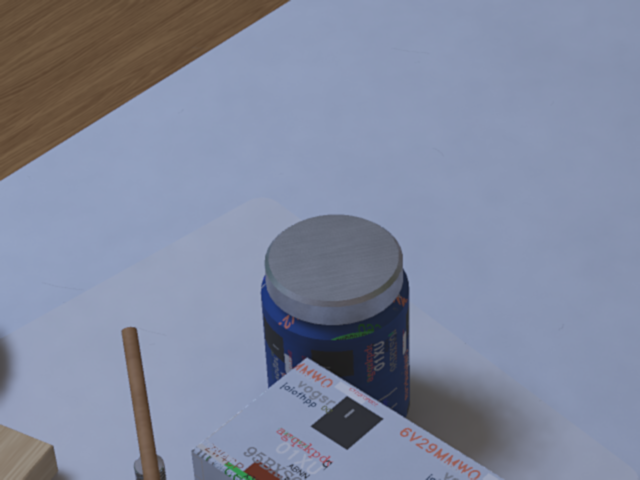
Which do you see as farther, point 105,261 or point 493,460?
point 105,261

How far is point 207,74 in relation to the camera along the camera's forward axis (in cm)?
113.8

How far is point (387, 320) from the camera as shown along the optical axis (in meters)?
0.846

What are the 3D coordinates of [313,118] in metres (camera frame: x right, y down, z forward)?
(-0.004, -0.073, 1.100)

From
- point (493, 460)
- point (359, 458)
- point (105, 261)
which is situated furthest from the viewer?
point (105, 261)

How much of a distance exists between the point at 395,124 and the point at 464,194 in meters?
0.076

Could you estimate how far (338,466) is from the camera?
0.790 m

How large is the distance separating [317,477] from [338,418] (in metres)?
0.035

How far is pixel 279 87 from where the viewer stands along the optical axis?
1.125m

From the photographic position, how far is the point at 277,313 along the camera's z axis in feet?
2.789

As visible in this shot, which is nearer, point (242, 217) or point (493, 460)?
point (493, 460)

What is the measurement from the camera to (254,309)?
0.976 m

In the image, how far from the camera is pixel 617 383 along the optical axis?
3.037 ft

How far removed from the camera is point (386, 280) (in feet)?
2.751

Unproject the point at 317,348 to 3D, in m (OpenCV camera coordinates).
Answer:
(-0.001, 0.050, 0.844)

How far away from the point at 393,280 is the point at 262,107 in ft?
0.969

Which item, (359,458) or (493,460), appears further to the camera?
(493,460)

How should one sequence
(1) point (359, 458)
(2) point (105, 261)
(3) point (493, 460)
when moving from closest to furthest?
1. (1) point (359, 458)
2. (3) point (493, 460)
3. (2) point (105, 261)

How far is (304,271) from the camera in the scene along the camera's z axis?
0.845 m

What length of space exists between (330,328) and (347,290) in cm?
2.0

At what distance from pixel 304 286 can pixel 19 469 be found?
0.164 m

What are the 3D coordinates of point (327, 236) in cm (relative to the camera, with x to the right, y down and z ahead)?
(0.4, -0.2, 86.3)
